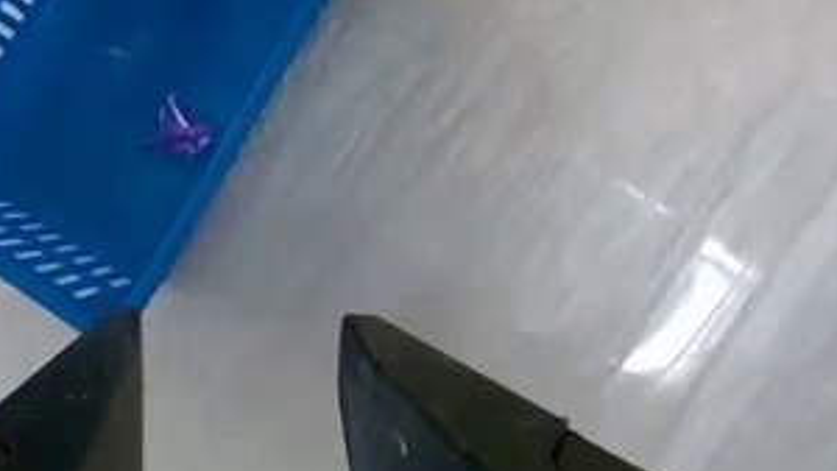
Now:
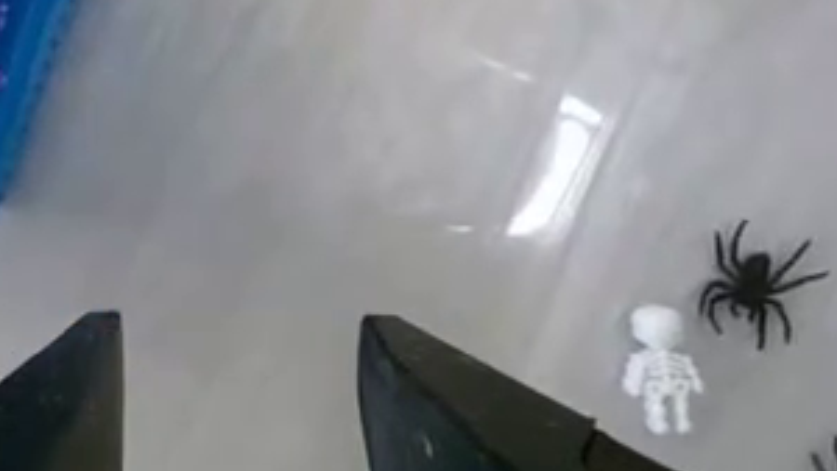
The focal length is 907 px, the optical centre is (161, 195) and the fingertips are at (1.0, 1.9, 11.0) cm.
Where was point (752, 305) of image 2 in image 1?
out of view
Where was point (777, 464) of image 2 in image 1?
out of view
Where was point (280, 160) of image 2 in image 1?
[437, 274]
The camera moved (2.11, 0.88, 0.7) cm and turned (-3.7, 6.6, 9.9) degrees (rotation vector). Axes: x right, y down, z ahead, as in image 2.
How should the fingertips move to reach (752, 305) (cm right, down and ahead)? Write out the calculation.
In image 1: out of view, so can't triangulate
Depth by eye ≈ 24.9 cm
Right of the camera ≈ 16.4 cm
Down from the camera ≈ 3.1 cm
Offset = (right, down, depth) − fingertips = (16.4, 3.1, 24.9) − (1.0, 1.9, 11.0) = (15.4, 1.2, 13.9) cm
Between the fingers? no
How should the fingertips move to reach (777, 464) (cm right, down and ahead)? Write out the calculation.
In image 1: out of view, so can't triangulate
Depth by eye ≈ 24.7 cm
Right of the camera ≈ 17.0 cm
Down from the camera ≈ 7.4 cm
Offset = (right, down, depth) − fingertips = (17.0, 7.4, 24.7) − (1.0, 1.9, 11.0) = (16.0, 5.5, 13.7) cm
Between the fingers? no
